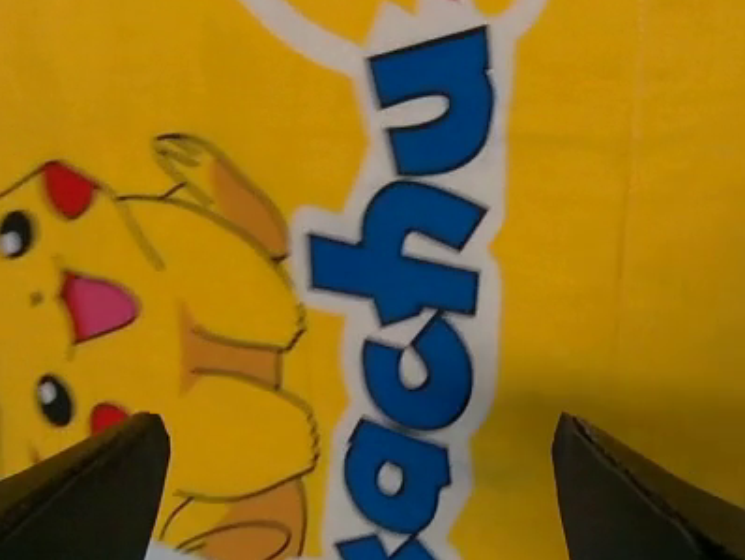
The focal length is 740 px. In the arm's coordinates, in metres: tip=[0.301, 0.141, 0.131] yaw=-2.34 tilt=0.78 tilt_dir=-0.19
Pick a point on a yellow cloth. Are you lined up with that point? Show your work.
Yellow cloth: pixel (29, 278)
Spot straight below the gripper: (534, 322)
Error right in the picture: about -0.257 m
Error up in the picture: about -0.006 m (measured parallel to the ground, though from here the point appears above the landing spot)
Picture right, in the arm's axes = (cos(yaw), sin(yaw)) = (cos(-2.34), sin(-2.34)) = (-0.696, -0.718)
Picture up, in the arm's axes = (-sin(yaw), cos(yaw)) = (0.718, -0.696)
Move = error right * picture right + error up * picture up = -0.257 * (-0.696, -0.718) + (-0.006) * (0.718, -0.696) = (0.175, 0.189) m
Goal = tip + move = (0.301, 0.141) + (0.175, 0.189) = (0.476, 0.330) m
Length of the move = sqrt(0.175^2 + 0.189^2) = 0.258 m
Lined up (within 0.02 m)? 0.258 >= 0.02, so no
